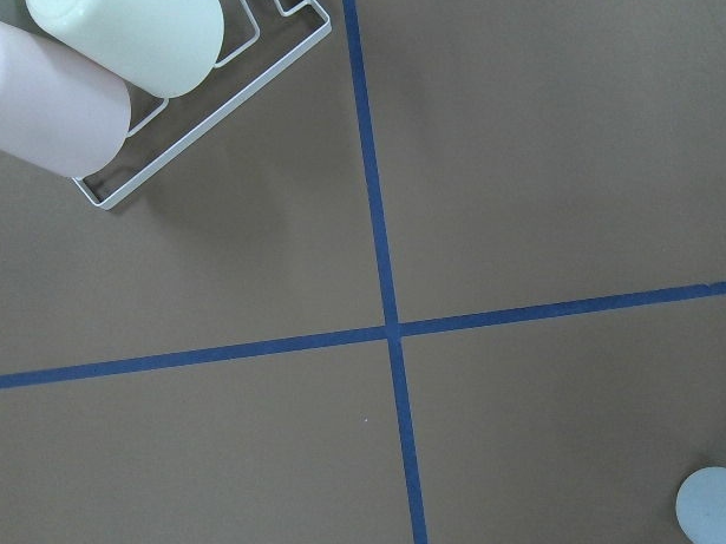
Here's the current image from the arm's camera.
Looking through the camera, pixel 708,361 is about 39.7 centimetres away.
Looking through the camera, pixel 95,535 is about 40.6 centimetres away.
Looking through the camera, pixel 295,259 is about 41.5 centimetres away.
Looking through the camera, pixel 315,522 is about 40.0 centimetres away.
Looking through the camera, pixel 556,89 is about 41.7 centimetres away.
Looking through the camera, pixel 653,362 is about 39.9 centimetres away.
